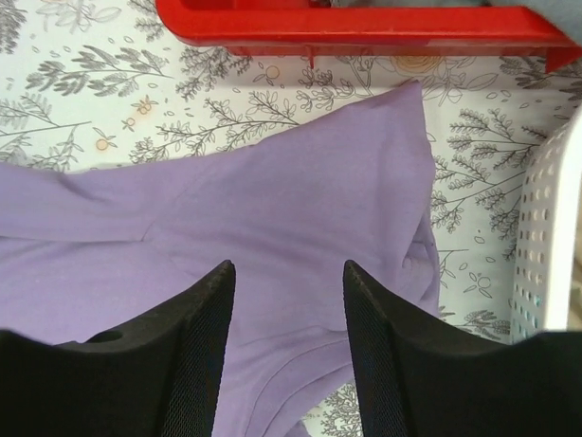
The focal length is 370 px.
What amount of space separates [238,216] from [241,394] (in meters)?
0.13

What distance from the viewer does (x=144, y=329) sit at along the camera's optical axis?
0.08 m

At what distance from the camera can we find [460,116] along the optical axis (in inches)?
9.58

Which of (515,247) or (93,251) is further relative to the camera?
(93,251)

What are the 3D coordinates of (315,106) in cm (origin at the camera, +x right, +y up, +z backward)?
(1.6, 7.6, -25.3)

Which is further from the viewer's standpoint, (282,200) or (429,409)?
(282,200)

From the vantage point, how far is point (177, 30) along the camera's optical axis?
0.596 ft

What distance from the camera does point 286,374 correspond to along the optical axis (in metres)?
0.27

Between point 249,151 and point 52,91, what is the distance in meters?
0.15

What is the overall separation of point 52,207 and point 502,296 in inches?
12.95

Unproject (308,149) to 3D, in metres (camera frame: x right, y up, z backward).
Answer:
(0.012, 0.047, -0.255)

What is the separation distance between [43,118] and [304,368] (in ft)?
0.87

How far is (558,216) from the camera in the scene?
159mm

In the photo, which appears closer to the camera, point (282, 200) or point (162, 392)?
point (162, 392)

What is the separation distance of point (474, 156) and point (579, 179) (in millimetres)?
90

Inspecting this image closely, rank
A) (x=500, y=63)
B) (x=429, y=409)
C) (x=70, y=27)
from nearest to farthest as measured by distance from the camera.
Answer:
(x=429, y=409) → (x=500, y=63) → (x=70, y=27)

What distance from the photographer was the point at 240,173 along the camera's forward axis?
26.1 centimetres

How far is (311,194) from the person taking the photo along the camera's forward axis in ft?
0.84

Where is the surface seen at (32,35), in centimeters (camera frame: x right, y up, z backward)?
(-19.0, 13.4, -27.1)

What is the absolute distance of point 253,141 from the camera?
0.26m

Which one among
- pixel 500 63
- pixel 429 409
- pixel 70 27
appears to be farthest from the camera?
pixel 70 27

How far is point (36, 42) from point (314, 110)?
0.692 ft

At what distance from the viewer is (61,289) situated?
28.1 centimetres
